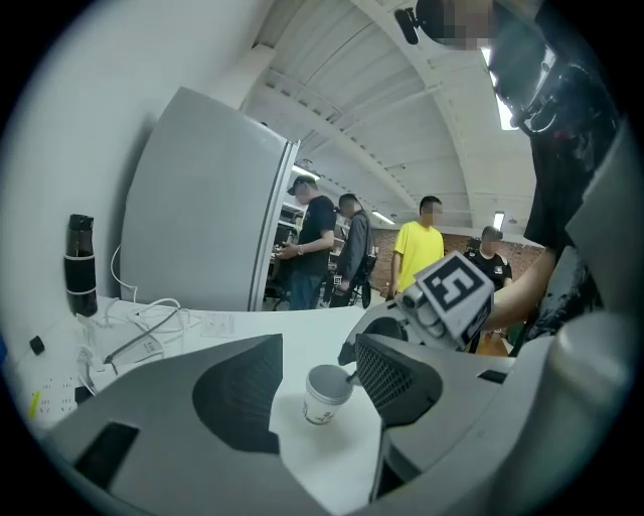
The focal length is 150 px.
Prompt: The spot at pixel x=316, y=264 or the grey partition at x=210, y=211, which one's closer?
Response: grey partition at x=210, y=211

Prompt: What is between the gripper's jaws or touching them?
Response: A small white cup with a grey top.

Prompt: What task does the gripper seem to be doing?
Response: Picking up or placing a cup.

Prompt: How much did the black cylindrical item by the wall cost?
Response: Can't tell from the photo.

